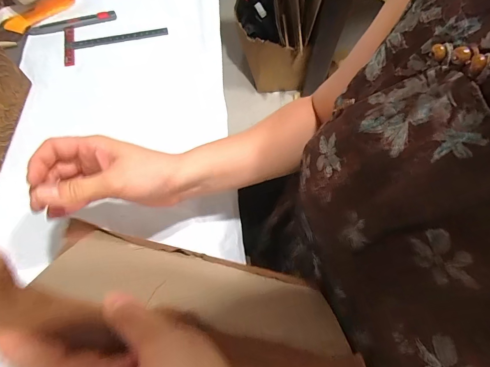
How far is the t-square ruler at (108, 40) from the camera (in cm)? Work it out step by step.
Edge pixels: (64, 34), (167, 34)
Actual size ~ 17.1 cm
Apparent size = 167 - 64 = 103 px
Focal length ~ 300 px
Depth = focal length * actual size / apparent size = 300 * 17.1 / 103 = 49.8 cm
